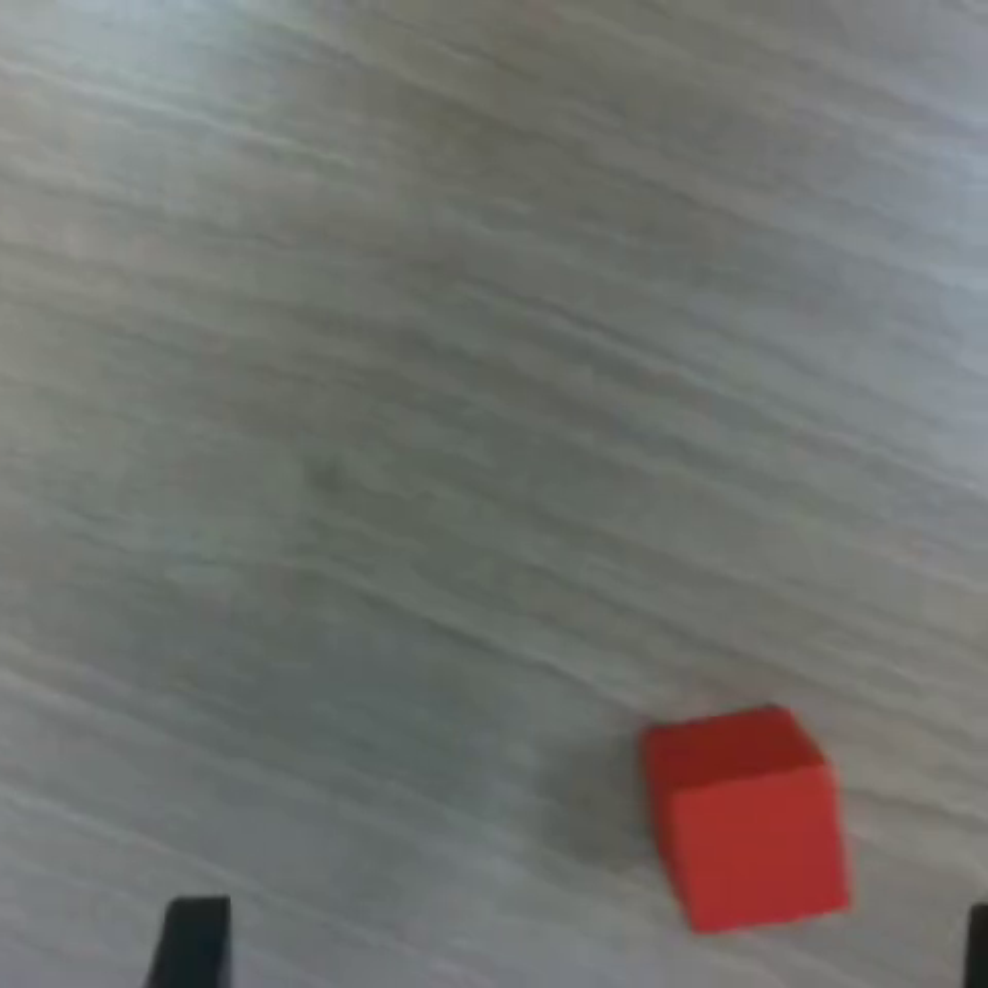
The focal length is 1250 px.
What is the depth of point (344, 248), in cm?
21.1
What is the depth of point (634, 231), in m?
0.208
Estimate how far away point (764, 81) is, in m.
0.202
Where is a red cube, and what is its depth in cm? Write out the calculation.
Position in the image: (744, 787)
Edges: (728, 715), (765, 922)
Span in pixels = √((765 − 728)² + (922 − 715)²) = 210 px
Real span ≈ 3.4 cm
Depth = focal length × real span ÷ span in pixels = 1250 × 3.4 ÷ 210 = 20.2 cm
